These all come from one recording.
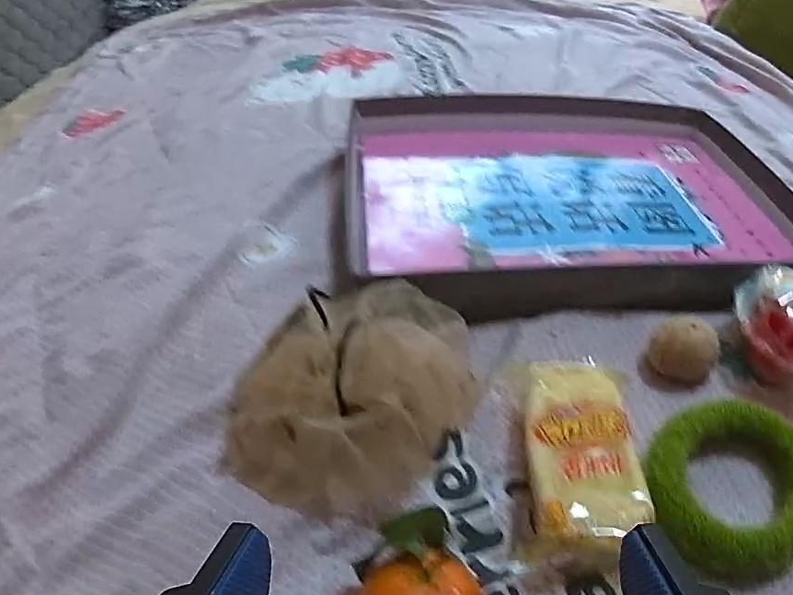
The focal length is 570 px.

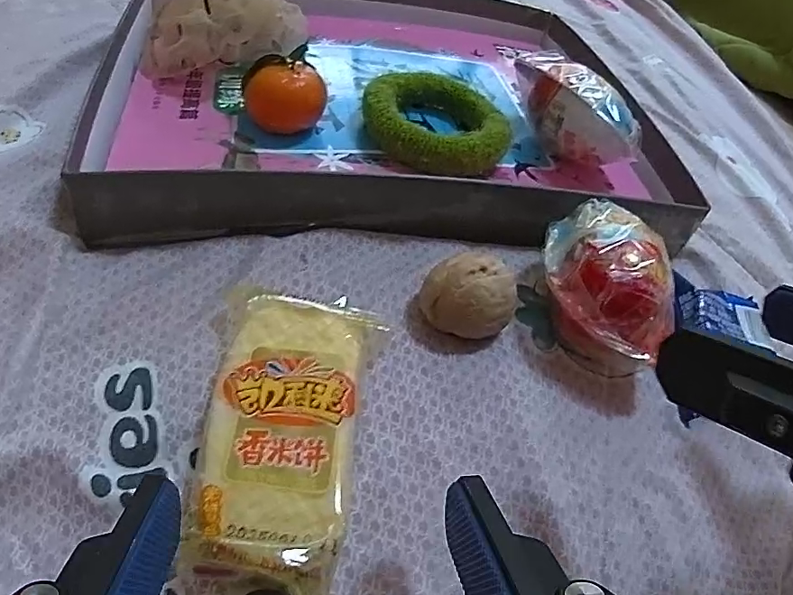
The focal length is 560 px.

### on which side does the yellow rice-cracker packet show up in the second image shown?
left

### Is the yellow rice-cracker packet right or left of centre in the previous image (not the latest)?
right

